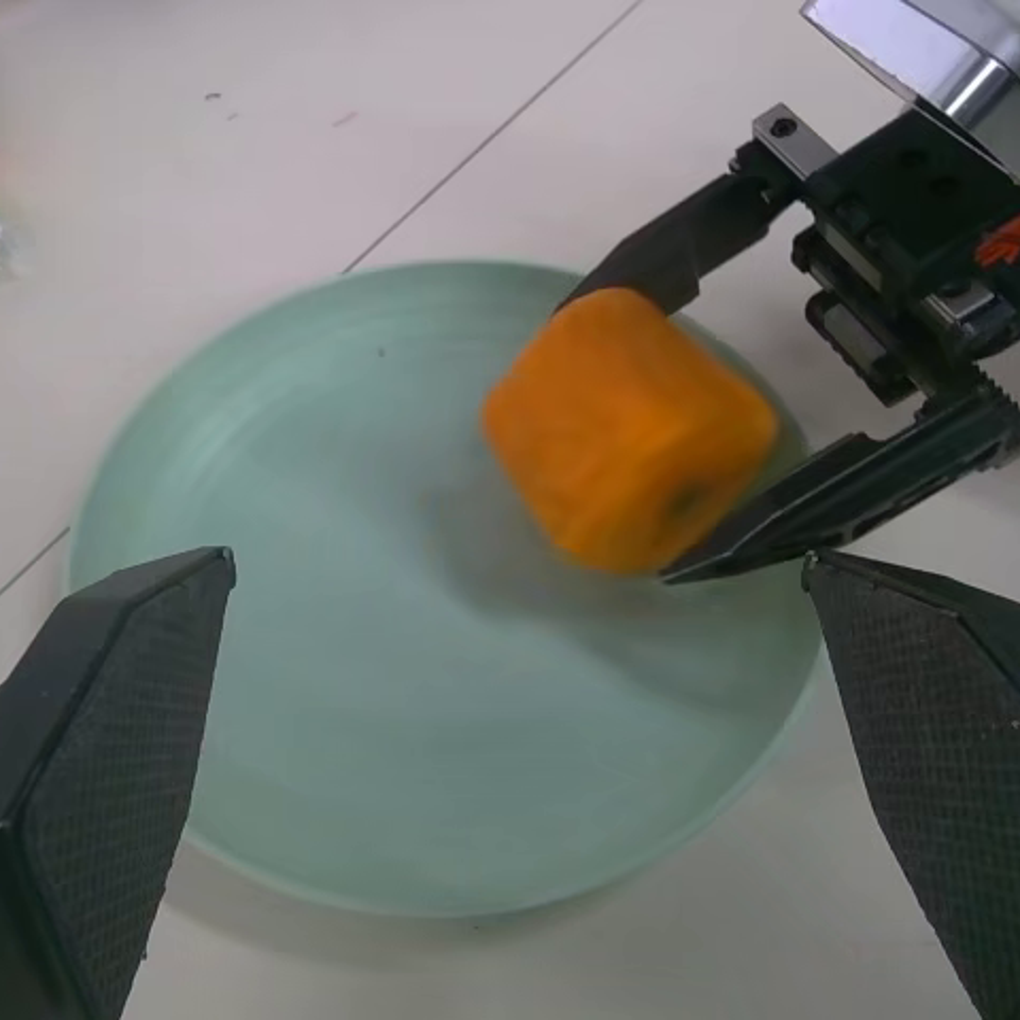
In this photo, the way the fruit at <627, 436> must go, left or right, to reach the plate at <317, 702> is left.
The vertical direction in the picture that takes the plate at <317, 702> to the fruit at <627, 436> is up.
